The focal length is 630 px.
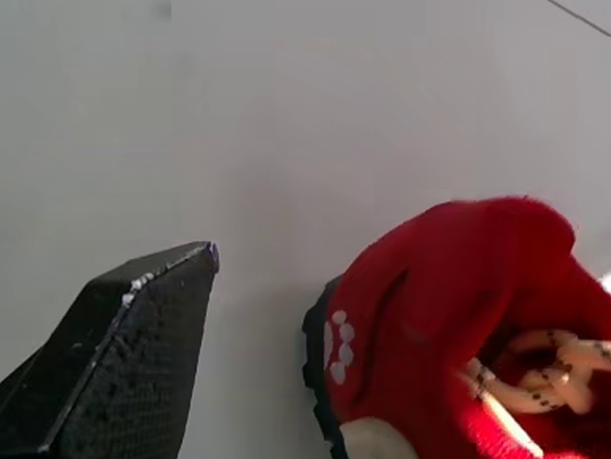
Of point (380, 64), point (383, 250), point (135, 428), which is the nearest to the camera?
point (135, 428)

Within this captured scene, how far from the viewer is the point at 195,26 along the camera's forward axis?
0.174 meters

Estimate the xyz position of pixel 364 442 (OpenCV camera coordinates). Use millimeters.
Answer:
(12, 42, 124)

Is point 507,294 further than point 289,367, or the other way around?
point 289,367

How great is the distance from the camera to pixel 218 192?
157 millimetres

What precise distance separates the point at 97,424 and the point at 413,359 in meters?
0.066

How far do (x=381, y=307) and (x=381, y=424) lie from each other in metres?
0.023

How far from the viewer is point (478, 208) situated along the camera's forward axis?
0.381 ft

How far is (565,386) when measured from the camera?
12.1cm

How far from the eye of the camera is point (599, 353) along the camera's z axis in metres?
0.121

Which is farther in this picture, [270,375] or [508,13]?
[508,13]

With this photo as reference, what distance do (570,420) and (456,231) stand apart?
4.6cm

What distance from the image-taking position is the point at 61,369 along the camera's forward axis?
0.218ft

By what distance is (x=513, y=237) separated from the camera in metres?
0.112

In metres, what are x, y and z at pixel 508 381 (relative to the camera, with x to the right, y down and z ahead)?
(0.043, 0.032, 0.129)

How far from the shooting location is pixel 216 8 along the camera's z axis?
0.180 m

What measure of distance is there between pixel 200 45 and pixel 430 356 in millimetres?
107

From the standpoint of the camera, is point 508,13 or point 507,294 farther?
point 508,13

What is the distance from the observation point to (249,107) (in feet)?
0.560

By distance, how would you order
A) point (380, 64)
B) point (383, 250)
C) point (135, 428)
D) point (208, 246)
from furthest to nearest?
1. point (380, 64)
2. point (383, 250)
3. point (208, 246)
4. point (135, 428)

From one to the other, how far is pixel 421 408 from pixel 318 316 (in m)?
0.040

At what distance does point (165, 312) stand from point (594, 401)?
88mm

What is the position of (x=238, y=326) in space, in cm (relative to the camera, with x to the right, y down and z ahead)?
(-1.5, 2.2, 14.6)
